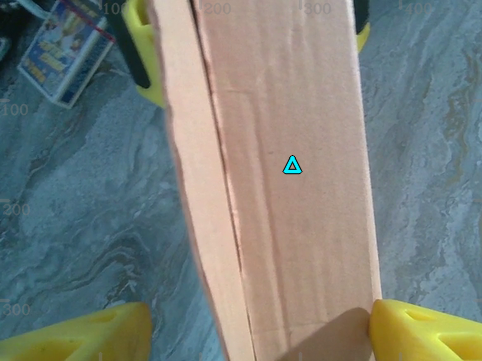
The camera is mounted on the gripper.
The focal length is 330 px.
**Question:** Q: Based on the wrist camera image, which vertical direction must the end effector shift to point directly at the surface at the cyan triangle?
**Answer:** That's a move up.

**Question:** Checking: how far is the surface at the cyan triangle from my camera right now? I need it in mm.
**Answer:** Close to 78 mm.

